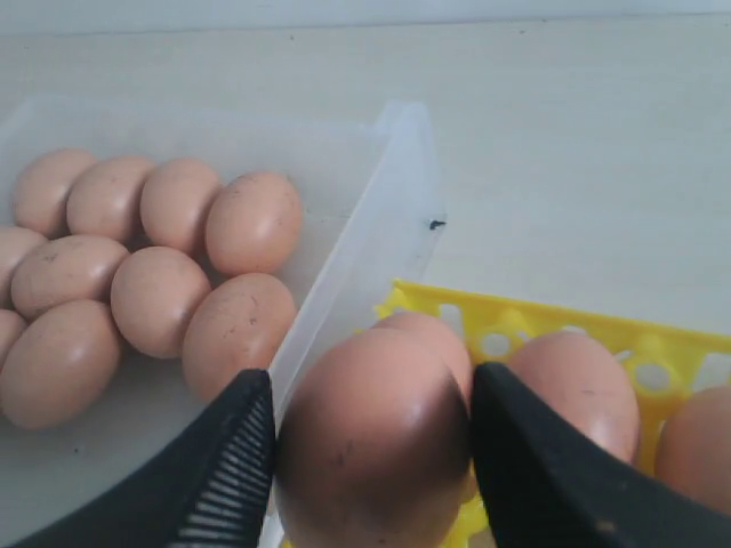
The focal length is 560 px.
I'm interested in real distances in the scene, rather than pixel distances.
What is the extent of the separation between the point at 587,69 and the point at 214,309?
0.852ft

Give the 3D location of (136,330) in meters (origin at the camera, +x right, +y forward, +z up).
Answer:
(-0.095, 0.237, -0.033)

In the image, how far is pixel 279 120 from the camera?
0.878 feet

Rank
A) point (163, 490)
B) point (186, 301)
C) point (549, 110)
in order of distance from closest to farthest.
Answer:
1. point (163, 490)
2. point (186, 301)
3. point (549, 110)

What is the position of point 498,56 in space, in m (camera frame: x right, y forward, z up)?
(0.086, 0.362, 0.125)

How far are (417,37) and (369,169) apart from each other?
0.567 feet

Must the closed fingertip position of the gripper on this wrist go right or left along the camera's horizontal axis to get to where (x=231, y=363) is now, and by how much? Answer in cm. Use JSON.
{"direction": "left", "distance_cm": 5.1}

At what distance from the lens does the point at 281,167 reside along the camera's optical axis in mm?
289

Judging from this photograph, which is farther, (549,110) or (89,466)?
(549,110)

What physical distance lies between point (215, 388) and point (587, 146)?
223 millimetres

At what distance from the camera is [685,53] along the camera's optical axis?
32.8 cm

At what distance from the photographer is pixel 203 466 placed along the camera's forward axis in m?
0.080

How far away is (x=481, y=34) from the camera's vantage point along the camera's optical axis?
0.379 meters

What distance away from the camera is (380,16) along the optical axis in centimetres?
40.5

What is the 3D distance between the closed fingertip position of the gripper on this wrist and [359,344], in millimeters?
14

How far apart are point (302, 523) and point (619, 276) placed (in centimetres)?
19.5

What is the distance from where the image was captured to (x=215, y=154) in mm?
308

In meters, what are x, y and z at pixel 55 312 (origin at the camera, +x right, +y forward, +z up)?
(-0.132, 0.243, -0.026)

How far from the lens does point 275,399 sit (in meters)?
0.180

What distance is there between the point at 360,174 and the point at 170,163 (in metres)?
0.099

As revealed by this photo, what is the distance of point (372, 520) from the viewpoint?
0.104 m

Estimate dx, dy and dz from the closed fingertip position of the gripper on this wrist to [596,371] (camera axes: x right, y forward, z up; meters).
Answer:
(0.064, 0.041, 0.000)

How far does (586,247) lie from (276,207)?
14.5 cm

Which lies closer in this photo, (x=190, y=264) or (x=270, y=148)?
(x=190, y=264)

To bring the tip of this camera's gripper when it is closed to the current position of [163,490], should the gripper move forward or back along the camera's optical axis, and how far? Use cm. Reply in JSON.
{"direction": "back", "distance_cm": 4.6}

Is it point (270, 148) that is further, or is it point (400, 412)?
point (270, 148)

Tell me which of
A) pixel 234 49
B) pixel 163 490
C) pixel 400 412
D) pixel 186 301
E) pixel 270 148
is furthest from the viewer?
pixel 234 49
